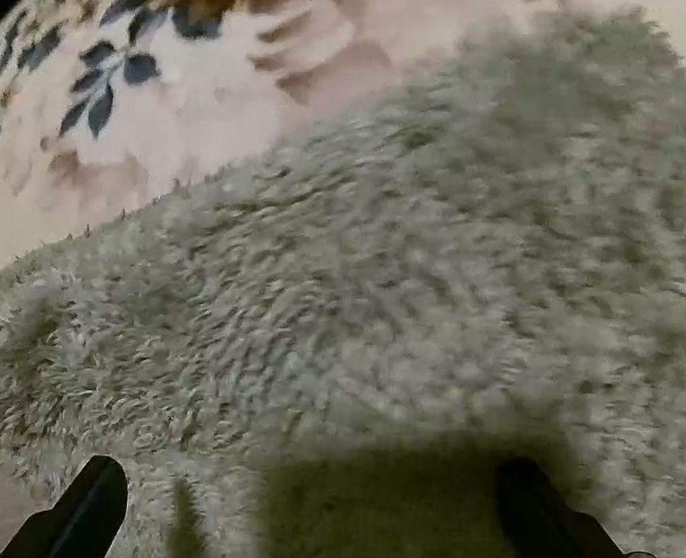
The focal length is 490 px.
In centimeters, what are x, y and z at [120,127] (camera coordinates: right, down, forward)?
(-10.9, -7.8, 21.7)

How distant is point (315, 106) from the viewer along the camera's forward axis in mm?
181

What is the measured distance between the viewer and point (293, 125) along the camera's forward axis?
7.21 inches

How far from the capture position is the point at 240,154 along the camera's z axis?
189 mm

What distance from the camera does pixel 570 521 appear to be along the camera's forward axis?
0.08 m

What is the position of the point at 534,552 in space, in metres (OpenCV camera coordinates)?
(0.043, 0.058, 0.089)

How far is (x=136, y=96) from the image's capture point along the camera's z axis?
0.714ft

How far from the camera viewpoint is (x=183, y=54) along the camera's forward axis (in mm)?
212

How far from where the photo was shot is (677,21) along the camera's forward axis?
14.7 cm

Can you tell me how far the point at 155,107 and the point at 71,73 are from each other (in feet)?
0.30

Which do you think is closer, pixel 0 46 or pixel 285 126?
pixel 285 126

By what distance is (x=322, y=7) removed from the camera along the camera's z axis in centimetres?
18.9

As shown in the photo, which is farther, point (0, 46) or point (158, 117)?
point (0, 46)

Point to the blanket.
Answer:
(589, 173)

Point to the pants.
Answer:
(392, 296)

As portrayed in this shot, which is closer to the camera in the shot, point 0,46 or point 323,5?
point 323,5

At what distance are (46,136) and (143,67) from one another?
76 millimetres

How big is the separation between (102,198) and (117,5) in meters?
0.14

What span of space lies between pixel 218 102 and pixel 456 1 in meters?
0.11
